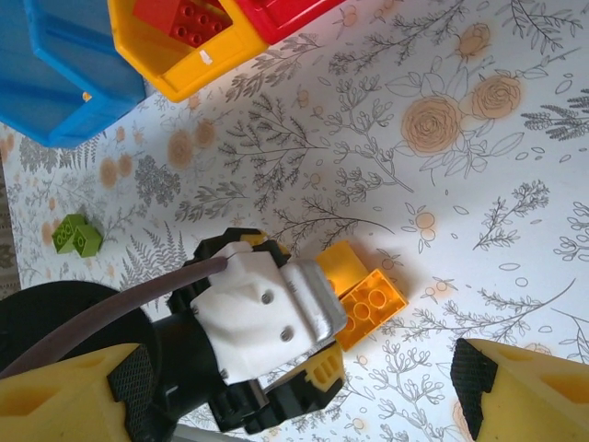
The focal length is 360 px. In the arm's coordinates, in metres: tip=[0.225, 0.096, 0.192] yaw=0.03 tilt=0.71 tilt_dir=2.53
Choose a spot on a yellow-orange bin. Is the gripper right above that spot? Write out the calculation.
Yellow-orange bin: at (179, 68)
Where the gripper would land: (451, 263)
Offset right in the image ~ -0.214 m
Offset up in the image ~ 0.162 m
Image right, in the arm's axes = (cos(yaw), sin(yaw)) = (cos(0.03), sin(0.03)) = (1.000, 0.030)
Image up, in the arm's axes = (-sin(yaw), cos(yaw)) = (-0.030, 1.000)
Move = offset right * image right + offset up * image up = -0.214 * (1.000, 0.030) + 0.162 * (-0.030, 1.000) = (-0.219, 0.156) m
New position = tip + move = (0.225, 0.096) + (-0.219, 0.156) = (0.006, 0.252) m
Length of the move = sqrt((-0.219)**2 + 0.156**2) = 0.269 m
Lined up (within 0.02 m)? 0.269 >= 0.02, so no
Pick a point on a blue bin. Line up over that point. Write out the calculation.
Blue bin: at (58, 54)
Where the gripper would land: (451, 263)
Offset right in the image ~ -0.313 m
Offset up in the image ~ 0.180 m
Image right, in the arm's axes = (cos(yaw), sin(yaw)) = (cos(0.03), sin(0.03)) = (1.000, 0.030)
Image up, in the arm's axes = (-sin(yaw), cos(yaw)) = (-0.030, 1.000)
Move = offset right * image right + offset up * image up = -0.313 * (1.000, 0.030) + 0.180 * (-0.030, 1.000) = (-0.318, 0.171) m
New position = tip + move = (0.225, 0.096) + (-0.318, 0.171) = (-0.093, 0.267) m
Length of the move = sqrt((-0.318)**2 + 0.171**2) = 0.361 m
Lined up before moving (within 0.02 m)? 0.361 >= 0.02, so no
